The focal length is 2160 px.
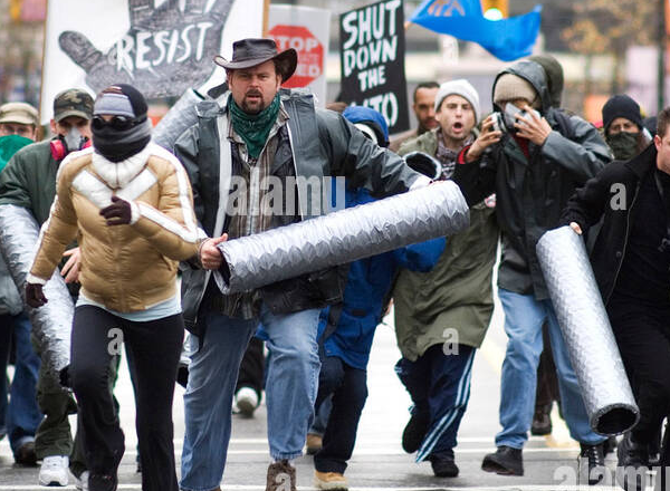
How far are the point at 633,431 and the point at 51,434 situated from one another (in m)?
3.19

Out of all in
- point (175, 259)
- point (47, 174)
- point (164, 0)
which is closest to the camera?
point (175, 259)

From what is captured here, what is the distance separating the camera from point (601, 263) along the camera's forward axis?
33.2 ft

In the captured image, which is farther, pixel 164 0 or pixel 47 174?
pixel 164 0

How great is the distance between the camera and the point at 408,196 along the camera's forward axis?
9643 millimetres

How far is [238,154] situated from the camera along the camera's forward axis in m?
9.55

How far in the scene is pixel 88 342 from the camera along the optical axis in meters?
8.84

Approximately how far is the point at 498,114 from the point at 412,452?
1998 millimetres

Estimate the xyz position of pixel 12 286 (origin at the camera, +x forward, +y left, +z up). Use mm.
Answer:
(12288, 1838, -233)

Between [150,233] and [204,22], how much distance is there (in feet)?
17.4

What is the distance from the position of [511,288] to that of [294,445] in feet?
8.11

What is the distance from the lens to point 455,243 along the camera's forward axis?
1191cm

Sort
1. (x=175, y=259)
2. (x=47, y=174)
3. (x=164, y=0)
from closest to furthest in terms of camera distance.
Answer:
(x=175, y=259), (x=47, y=174), (x=164, y=0)

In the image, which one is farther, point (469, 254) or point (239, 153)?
point (469, 254)

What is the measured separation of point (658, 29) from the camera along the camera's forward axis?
204ft

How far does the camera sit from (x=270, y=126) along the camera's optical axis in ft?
31.5

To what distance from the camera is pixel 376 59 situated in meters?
18.0

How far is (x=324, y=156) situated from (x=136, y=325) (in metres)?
1.47

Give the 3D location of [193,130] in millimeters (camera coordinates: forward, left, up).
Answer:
(9544, 625, 511)

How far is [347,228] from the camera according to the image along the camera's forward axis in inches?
373

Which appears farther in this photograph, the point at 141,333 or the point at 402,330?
the point at 402,330

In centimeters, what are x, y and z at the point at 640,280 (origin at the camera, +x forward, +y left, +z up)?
(1000, -141, -16)

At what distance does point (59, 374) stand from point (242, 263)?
55.7 inches
